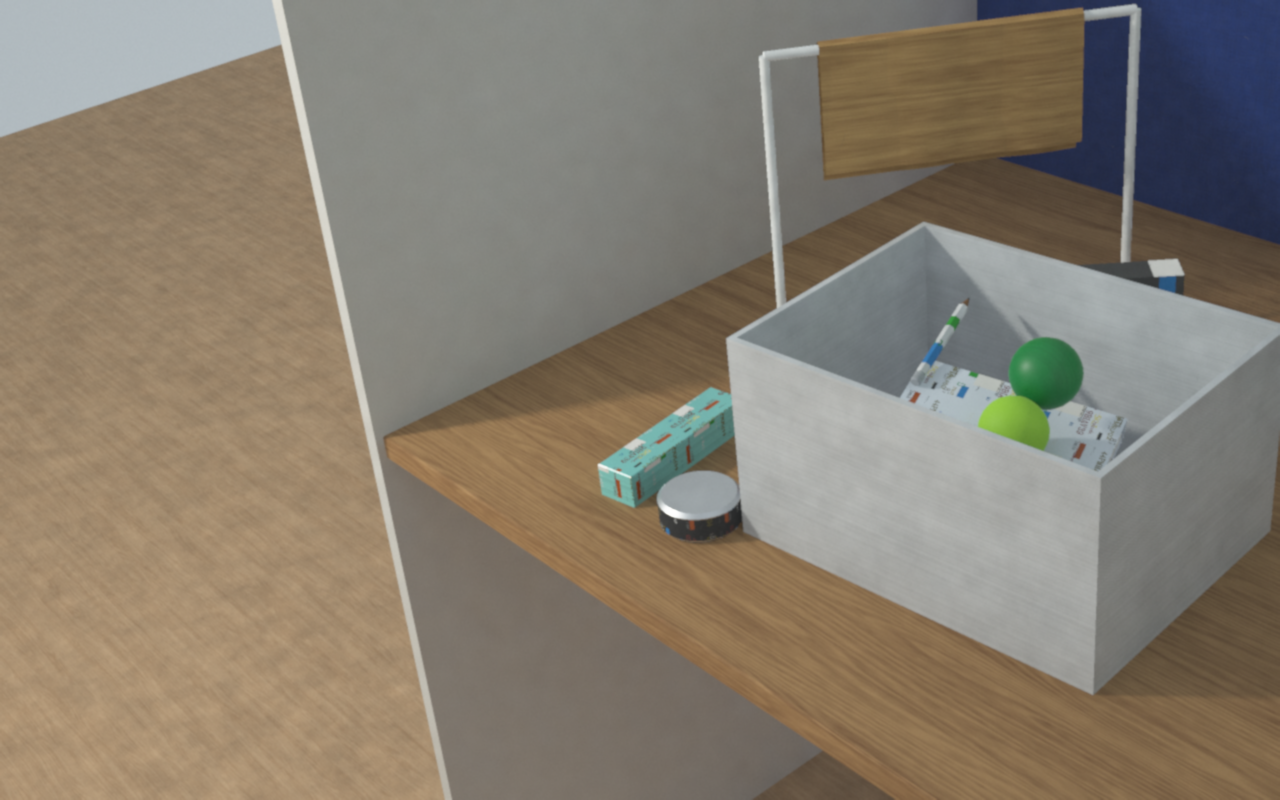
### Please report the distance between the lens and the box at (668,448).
It's 181 centimetres away.

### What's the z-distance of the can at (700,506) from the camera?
Estimated at 172 centimetres.

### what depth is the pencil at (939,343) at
About 169 centimetres.

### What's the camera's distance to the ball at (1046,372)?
Depth: 156 centimetres.

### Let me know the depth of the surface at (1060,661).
The surface at (1060,661) sits about 149 centimetres away.

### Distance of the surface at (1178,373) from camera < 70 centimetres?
No.

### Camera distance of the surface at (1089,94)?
The camera is 228 centimetres from the surface at (1089,94).

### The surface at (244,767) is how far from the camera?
284 centimetres or so.

